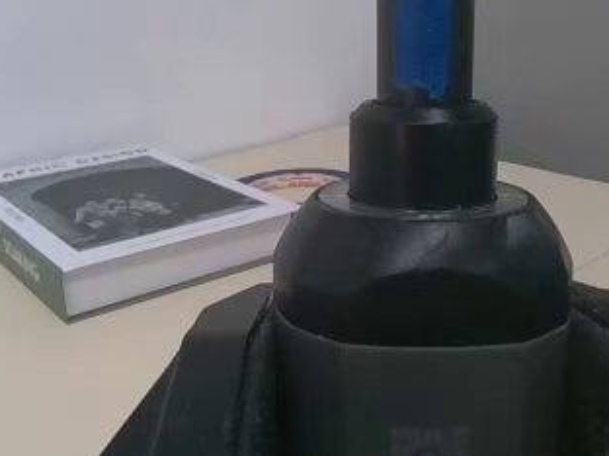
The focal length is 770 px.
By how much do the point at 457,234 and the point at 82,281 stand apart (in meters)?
0.429

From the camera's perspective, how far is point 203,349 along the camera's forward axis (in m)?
0.080

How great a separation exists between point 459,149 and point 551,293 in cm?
1.7

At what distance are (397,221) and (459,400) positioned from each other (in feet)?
0.062

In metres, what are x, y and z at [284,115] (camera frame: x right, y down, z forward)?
(-0.020, -0.125, 0.872)

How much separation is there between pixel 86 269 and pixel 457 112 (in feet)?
1.397

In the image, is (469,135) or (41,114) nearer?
(469,135)

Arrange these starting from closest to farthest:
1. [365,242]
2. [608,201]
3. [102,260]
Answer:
1. [365,242]
2. [102,260]
3. [608,201]

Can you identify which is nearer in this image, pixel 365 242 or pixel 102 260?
pixel 365 242

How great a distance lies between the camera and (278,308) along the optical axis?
86 mm

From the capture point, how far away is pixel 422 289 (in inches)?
2.99

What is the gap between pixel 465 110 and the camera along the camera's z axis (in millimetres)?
81

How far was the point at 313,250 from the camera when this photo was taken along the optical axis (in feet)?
0.269

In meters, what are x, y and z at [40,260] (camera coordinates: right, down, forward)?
(-0.164, 0.020, 0.506)

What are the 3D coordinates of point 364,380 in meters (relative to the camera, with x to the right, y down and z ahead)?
(0.006, 0.015, 0.078)

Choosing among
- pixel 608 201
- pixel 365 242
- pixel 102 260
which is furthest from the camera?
pixel 608 201

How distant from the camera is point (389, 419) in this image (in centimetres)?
7.8

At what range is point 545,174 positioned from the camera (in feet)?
2.363

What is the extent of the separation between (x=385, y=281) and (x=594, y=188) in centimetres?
65.3

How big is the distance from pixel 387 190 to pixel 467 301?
1.4 centimetres

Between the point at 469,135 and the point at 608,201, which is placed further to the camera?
the point at 608,201

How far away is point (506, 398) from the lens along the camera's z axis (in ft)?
0.255

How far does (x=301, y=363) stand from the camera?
0.082 metres
